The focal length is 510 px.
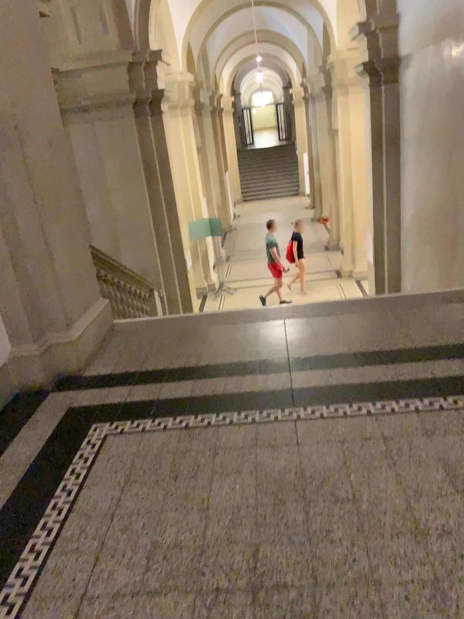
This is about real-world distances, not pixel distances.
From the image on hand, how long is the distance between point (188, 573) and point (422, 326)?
241cm

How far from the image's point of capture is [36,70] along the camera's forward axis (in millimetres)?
3381

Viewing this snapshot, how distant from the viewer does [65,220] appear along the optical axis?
11.5 feet

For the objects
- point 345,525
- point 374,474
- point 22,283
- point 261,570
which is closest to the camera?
point 261,570

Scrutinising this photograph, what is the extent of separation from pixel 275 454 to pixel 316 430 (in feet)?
0.87

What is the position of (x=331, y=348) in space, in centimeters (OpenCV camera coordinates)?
(67, 30, 345)

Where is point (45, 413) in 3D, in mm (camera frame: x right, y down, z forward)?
(-1095, 655, 3049)

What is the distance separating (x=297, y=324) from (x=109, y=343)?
4.74 ft

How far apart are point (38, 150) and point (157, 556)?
2.58m

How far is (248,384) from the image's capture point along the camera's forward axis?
3.15 meters

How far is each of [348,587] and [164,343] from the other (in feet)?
7.93

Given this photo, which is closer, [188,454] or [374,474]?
[374,474]

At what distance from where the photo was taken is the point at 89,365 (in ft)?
12.0

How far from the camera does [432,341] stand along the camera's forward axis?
3.33m

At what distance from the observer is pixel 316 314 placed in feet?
13.1

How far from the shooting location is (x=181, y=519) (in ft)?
6.84

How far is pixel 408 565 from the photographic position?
1.76m

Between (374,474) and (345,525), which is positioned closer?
(345,525)

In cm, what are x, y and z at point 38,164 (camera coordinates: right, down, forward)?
(-124, -89, 332)

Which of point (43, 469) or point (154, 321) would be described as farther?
point (154, 321)

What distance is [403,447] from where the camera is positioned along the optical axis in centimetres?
235

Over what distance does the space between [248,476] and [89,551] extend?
724mm

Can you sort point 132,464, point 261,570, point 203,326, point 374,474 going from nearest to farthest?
point 261,570 < point 374,474 < point 132,464 < point 203,326
